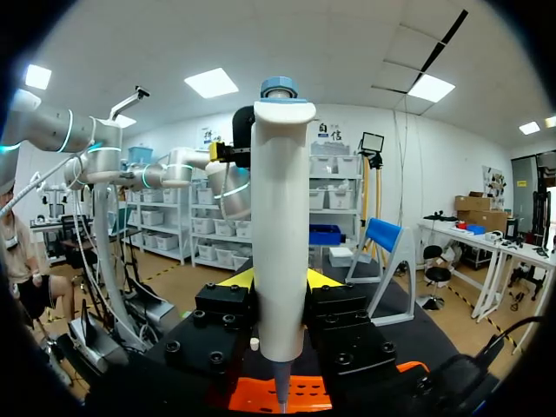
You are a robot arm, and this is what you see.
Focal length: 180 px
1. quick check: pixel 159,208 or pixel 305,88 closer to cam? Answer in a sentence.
Pixel 305,88 is closer to the camera.
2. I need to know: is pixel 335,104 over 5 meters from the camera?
Nope
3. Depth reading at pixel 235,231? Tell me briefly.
Maybe 2.47 meters.
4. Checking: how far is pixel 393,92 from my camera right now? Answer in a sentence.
Its depth is about 1.93 meters.
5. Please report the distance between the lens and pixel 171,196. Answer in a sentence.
That's 2.50 meters.
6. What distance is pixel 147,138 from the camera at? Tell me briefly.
Close to 3.28 meters.
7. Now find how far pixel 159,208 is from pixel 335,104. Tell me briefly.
roughly 3.85 meters
